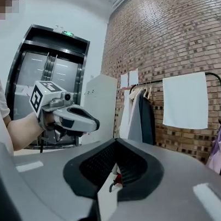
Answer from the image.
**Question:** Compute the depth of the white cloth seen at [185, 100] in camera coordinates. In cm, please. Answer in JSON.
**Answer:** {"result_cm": 56}

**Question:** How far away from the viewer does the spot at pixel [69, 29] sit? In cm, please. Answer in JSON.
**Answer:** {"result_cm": 180}

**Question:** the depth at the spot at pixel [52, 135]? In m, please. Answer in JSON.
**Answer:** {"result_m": 0.20}

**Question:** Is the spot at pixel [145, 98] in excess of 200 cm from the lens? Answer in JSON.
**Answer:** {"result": false}

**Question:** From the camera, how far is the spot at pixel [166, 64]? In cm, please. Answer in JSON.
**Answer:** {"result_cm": 86}

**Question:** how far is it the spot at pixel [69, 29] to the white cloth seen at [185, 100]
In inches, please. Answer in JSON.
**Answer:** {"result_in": 136}

